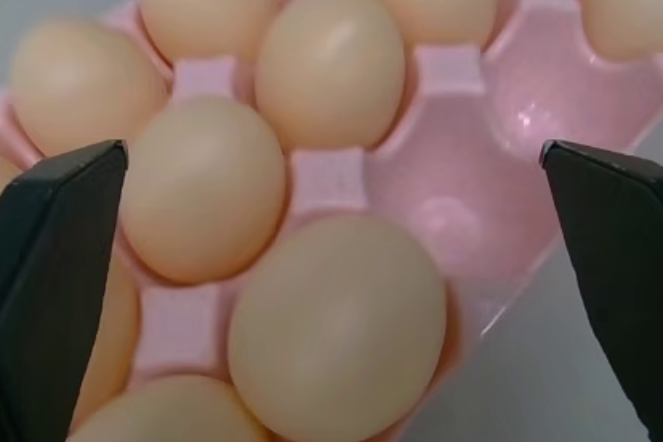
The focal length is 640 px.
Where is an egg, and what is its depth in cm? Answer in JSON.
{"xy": [337, 325], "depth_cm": 10.7}
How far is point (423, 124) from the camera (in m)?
0.158
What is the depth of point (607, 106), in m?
0.169
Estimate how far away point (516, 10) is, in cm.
17.6
